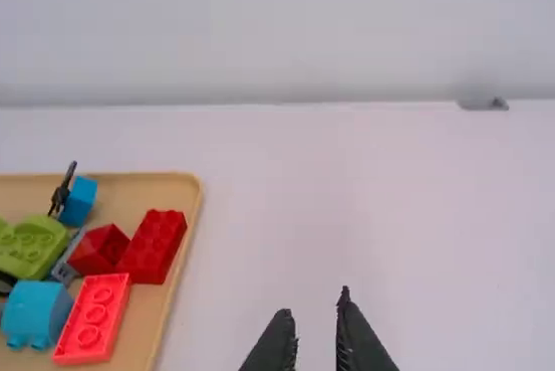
the smaller dark red block at pixel (98, 247) distance from viewpoint	290 mm
depth of the rounded blue block at pixel (30, 315)	249 mm
the smaller dark red block at pixel (98, 247) lateral side	Left
the dark red brick at pixel (154, 245) lateral displacement	Left by 125 mm
